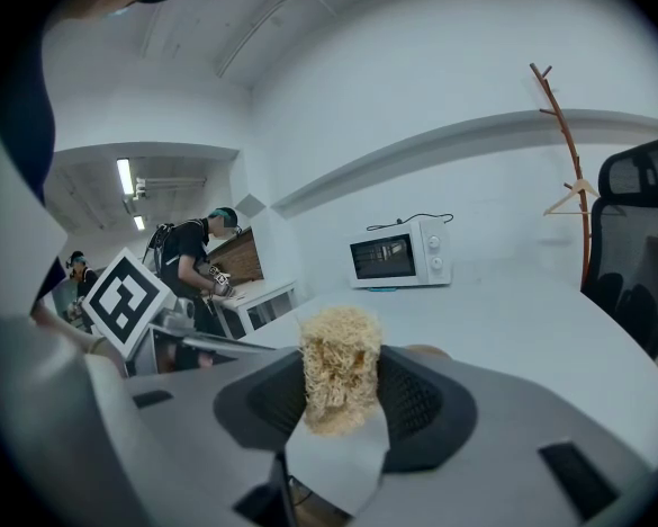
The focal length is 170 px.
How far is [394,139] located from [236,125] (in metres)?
1.703

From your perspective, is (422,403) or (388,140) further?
(388,140)

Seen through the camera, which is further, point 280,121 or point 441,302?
point 280,121

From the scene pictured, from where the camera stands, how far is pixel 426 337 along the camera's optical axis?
0.327 meters

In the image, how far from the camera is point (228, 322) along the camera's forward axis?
157.9cm

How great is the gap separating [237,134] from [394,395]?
2.233 metres

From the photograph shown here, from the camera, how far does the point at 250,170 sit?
1503mm

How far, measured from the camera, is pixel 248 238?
85.95 inches

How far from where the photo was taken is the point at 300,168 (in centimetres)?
128.8

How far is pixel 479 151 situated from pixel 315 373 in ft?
4.027

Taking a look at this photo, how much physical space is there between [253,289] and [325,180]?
1082mm

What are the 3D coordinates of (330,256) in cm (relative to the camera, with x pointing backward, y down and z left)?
(-145.1, -6.3, -0.9)

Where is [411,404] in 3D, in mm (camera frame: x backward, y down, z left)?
(-64, 70, -39)

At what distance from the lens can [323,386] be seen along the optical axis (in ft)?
0.304

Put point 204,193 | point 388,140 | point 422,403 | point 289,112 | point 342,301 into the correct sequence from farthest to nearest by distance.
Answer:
point 204,193 → point 289,112 → point 388,140 → point 342,301 → point 422,403

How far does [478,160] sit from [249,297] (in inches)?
67.39

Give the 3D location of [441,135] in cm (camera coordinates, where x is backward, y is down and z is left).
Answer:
(-71.3, -73.7, -62.6)

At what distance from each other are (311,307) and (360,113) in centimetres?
121.5

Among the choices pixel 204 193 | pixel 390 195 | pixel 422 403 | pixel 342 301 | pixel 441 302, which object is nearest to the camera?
pixel 422 403

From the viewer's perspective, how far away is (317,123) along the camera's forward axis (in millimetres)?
1101

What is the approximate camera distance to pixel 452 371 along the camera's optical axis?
0.190 ft

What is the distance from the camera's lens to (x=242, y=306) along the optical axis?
1060 millimetres

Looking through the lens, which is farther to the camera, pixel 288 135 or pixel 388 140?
pixel 288 135
